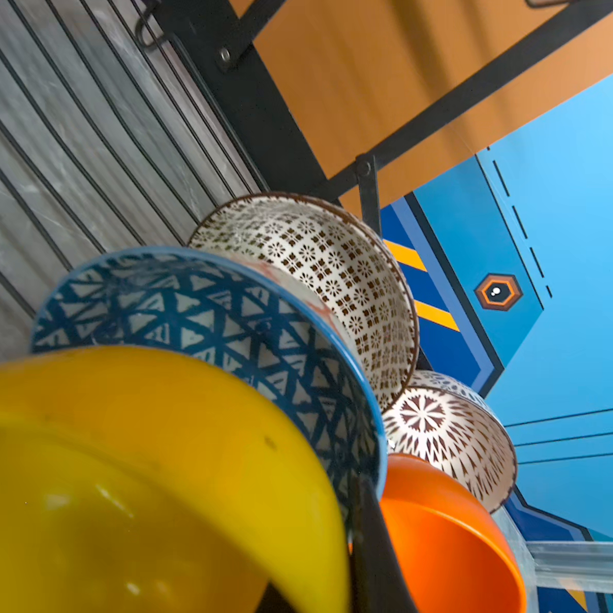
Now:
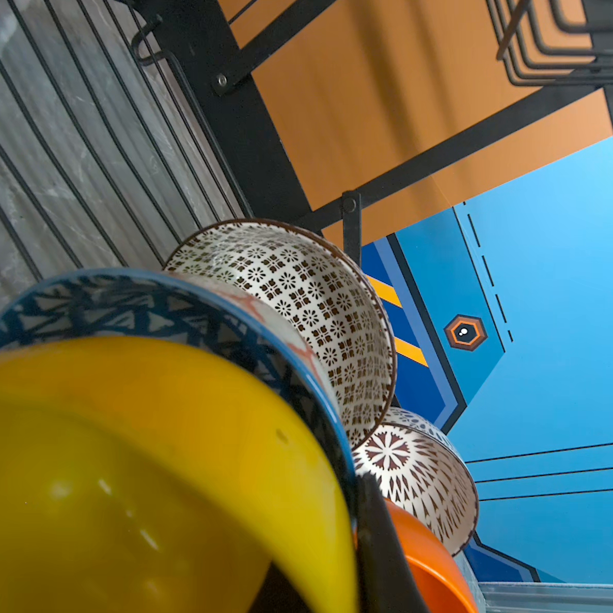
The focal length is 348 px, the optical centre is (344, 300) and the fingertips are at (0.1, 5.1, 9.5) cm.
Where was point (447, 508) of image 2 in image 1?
[485, 466]
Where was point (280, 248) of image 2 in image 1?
[295, 220]
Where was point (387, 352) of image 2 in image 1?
[408, 316]
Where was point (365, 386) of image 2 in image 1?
[391, 351]
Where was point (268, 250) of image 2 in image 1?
[284, 224]
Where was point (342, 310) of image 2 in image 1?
[364, 277]
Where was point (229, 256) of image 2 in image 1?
[246, 234]
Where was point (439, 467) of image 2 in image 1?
[476, 427]
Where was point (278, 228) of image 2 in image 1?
[287, 199]
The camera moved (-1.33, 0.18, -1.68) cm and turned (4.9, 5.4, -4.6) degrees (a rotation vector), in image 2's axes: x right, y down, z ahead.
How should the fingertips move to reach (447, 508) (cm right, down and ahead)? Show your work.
In image 1: (485, 466)
Lens distortion: small, but non-square pixels can throw off triangulation
Depth by eye ≈ 25.5 cm
Right of the camera ≈ 7.6 cm
Down from the camera ≈ 14.2 cm
Offset = (right, down, depth) − fingertips = (7.6, 14.2, 25.5) − (0.1, 5.1, 9.5) = (7.5, 9.1, 16.0) cm
Would the fingertips close on that exact spot? no
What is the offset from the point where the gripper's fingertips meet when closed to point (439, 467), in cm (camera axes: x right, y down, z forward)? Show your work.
In image 1: (476, 427)
Lens distortion: small
With the camera's turn undone = (476, 427) rotated by (-4.9, -5.4, 4.6) degrees = (432, 467)
Disparity in x = 432 − 439 = -7 px, too small to triangulate
Depth by eye ≈ 26.7 cm
Right of the camera ≈ 7.4 cm
Down from the camera ≈ 12.0 cm
Offset = (right, down, depth) − fingertips = (7.4, 12.0, 26.7) − (0.1, 5.1, 9.5) = (7.3, 6.9, 17.2) cm
Would the fingertips close on that exact spot? no
